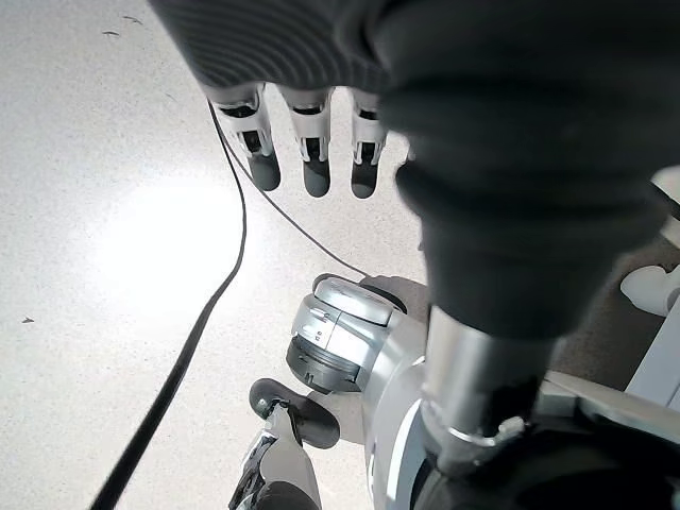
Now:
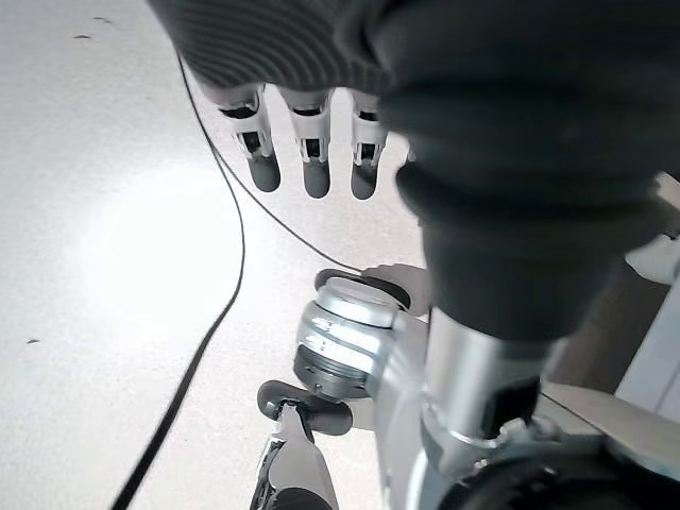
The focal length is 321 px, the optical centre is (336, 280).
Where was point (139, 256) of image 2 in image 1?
[143, 246]
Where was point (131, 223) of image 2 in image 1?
[138, 213]
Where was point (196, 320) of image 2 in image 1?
[192, 313]
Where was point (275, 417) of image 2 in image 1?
[265, 415]
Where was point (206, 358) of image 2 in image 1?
[198, 353]
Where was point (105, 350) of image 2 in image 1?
[99, 336]
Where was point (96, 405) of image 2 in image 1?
[83, 391]
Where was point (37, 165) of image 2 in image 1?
[54, 149]
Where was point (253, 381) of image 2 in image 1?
[243, 381]
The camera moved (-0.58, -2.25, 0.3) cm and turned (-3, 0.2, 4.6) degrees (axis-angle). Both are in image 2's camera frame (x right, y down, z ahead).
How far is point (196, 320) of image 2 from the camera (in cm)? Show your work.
Same point in image 1: (192, 313)
Lens distortion: small
Corrected for the turn = (192, 313) rotated by (3, -0.2, -4.6) degrees = (194, 308)
Disparity in y = 308 - 320 = -12 px
Pixels from centre = 308 - 280 = 28 px
Depth = (focal length * move down - pixels from centre * move ahead) / disparity = (321 * (-2.25) - 28 * 0.3) / (-12) = (-722.25 - 8.4) / (-12) = -730.65 / (-12) = 60.9 cm
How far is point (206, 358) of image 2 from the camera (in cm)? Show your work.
Same point in image 1: (198, 353)
Lens distortion: small
Corrected for the turn = (198, 353) rotated by (3, -0.2, -4.6) degrees = (204, 346)
Disparity in y = 346 - 358 = -12 px
Pixels from centre = 346 - 280 = 66 px
Depth = (focal length * move down - pixels from centre * move ahead) / disparity = (321 * (-2.25) - 66 * 0.3) / (-12) = (-722.25 - 19.8) / (-12) = -742.05 / (-12) = 61.8 cm
